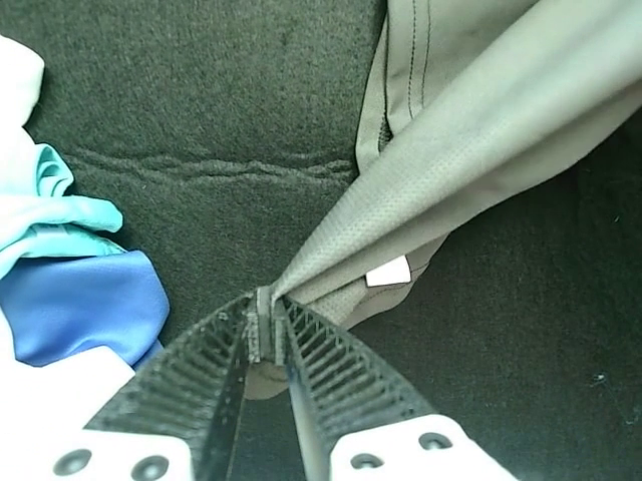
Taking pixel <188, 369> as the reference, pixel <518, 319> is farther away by 5.2 inches.
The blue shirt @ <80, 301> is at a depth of 7.9 inches.
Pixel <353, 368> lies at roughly 3.9 inches from the camera.
